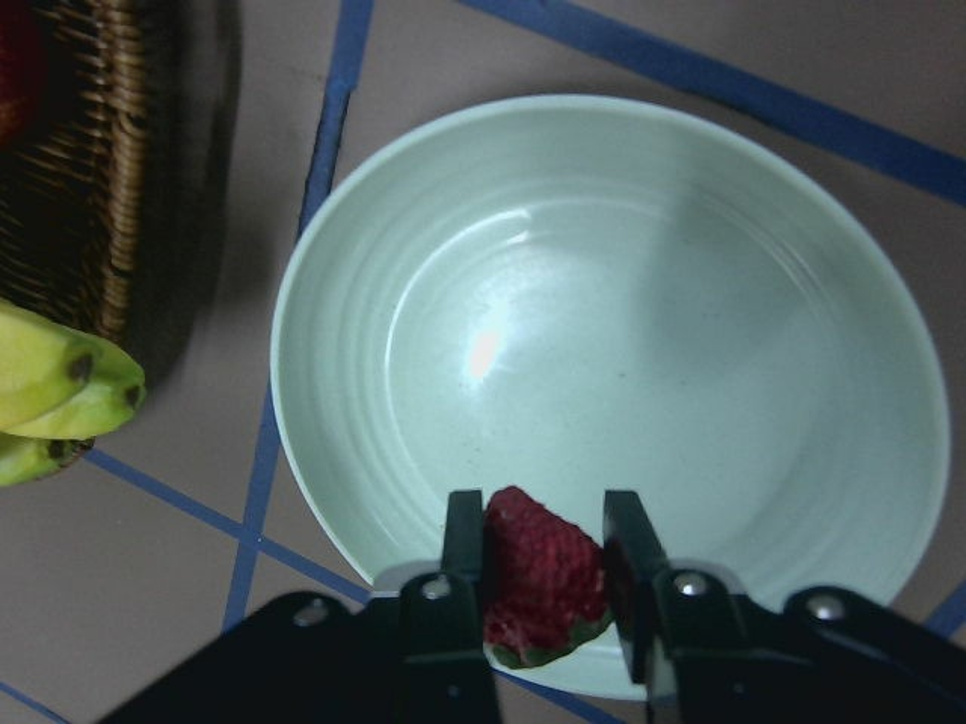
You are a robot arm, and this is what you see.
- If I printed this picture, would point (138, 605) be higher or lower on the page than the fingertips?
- Lower.
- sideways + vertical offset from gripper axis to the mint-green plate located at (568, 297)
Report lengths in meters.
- 0.009 m right and 0.046 m up.
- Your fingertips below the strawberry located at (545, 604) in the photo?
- No.
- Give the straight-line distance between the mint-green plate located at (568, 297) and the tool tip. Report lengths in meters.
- 0.075 m.
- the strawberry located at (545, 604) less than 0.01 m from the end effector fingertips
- No.
